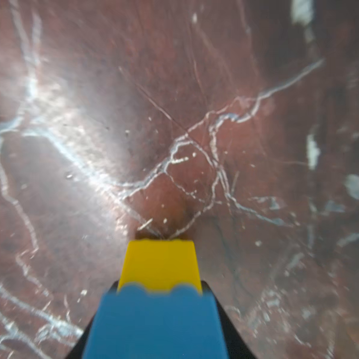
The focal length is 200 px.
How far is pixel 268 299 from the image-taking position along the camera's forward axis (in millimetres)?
126

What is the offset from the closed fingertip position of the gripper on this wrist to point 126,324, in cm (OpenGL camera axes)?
(-0.7, 0.8, 3.5)

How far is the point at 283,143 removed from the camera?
88 millimetres

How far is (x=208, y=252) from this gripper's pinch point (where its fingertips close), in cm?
3.1

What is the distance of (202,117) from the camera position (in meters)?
0.082

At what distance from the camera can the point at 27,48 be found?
0.067 metres

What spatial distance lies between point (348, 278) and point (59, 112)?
165mm

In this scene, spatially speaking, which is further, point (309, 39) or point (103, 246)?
point (103, 246)

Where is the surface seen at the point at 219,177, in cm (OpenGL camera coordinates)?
(1.7, 0.1, -9.3)

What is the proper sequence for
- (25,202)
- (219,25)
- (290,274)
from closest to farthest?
(219,25)
(25,202)
(290,274)

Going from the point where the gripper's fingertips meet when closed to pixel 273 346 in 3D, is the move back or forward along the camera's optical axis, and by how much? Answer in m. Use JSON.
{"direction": "forward", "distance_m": 0.049}

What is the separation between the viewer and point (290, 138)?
0.088m

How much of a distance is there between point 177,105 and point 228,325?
76 millimetres

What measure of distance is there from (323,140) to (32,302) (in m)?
0.177

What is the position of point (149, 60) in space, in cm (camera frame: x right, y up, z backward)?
(-1.1, 4.1, -7.2)

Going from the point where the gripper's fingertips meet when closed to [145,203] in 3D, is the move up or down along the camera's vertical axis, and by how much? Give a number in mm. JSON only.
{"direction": "up", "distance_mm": 39}

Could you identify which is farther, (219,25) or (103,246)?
(103,246)

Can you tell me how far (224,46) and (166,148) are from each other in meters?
0.040

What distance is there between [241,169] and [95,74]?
0.070 metres

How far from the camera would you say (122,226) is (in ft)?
0.328

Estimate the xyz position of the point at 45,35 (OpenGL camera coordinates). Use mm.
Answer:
(-48, 48, -66)

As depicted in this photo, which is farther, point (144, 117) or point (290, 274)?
point (290, 274)

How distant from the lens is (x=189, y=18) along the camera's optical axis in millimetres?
68

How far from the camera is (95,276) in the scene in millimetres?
112

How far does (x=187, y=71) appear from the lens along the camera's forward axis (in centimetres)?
7.5

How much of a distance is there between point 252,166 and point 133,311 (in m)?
0.070

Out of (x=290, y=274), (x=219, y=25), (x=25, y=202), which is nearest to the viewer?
(x=219, y=25)
